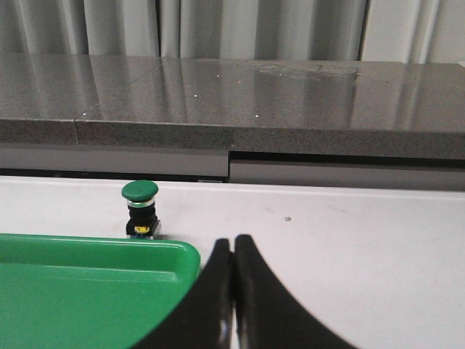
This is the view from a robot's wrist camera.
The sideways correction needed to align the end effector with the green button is 0.102m left.
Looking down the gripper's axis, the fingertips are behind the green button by 0.248m.
